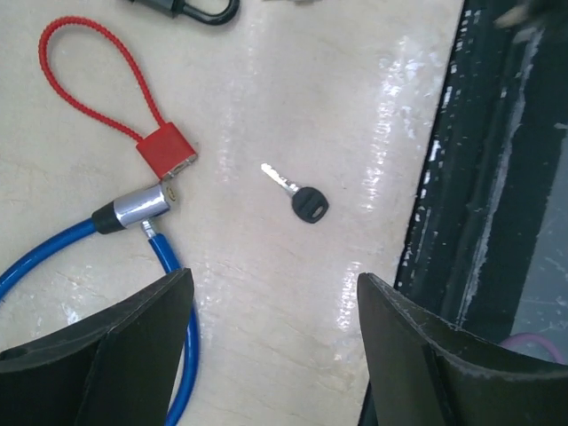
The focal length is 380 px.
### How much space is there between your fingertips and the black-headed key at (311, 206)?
164 millimeters

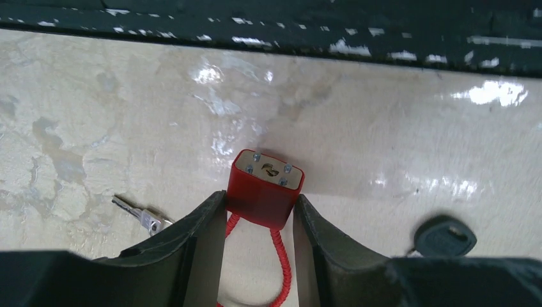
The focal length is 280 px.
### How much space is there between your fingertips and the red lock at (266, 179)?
24 millimeters

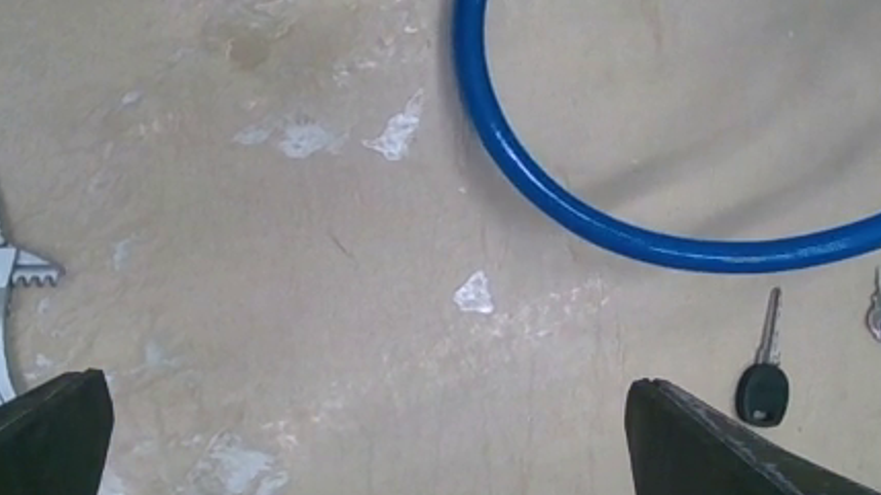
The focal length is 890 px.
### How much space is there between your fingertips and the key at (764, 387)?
304 millimeters

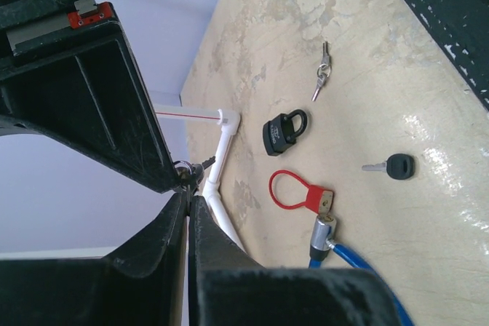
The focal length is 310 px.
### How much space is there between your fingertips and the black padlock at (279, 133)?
359 millimeters

